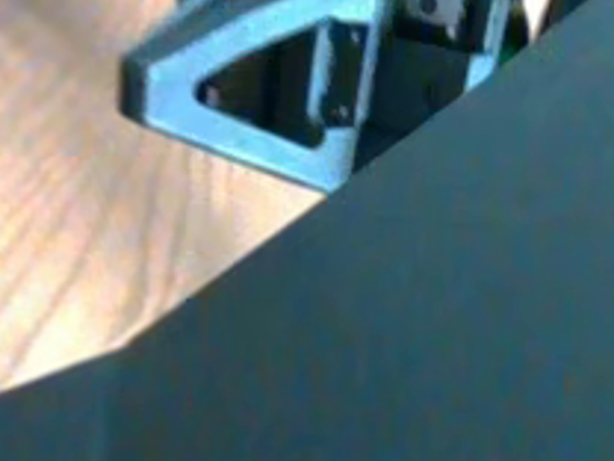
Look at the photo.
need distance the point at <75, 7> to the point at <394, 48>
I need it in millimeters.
about 256 mm

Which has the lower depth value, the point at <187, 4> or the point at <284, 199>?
the point at <187, 4>

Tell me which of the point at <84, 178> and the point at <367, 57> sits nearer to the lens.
the point at <367, 57>

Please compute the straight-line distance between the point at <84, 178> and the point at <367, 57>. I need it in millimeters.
about 196 mm

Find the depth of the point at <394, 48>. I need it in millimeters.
about 283 mm

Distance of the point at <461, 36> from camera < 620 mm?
yes

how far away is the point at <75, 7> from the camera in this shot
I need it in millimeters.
about 491 mm

